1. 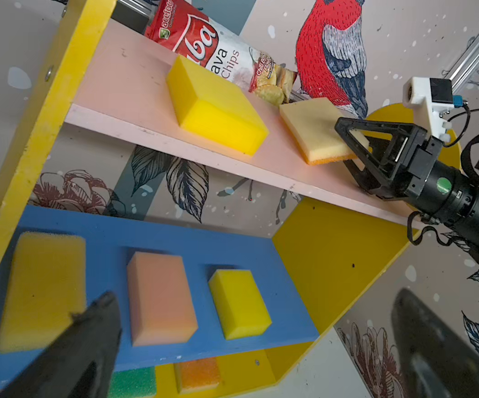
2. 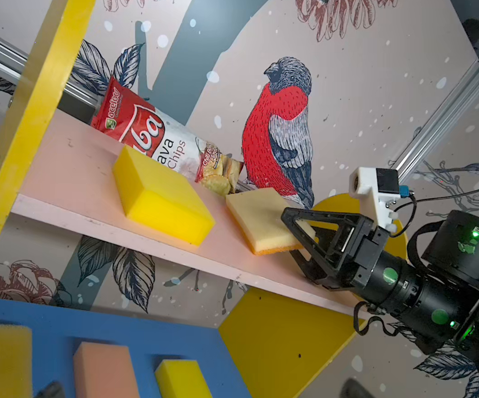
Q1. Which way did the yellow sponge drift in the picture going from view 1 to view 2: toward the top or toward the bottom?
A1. toward the bottom

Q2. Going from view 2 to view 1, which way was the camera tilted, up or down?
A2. down

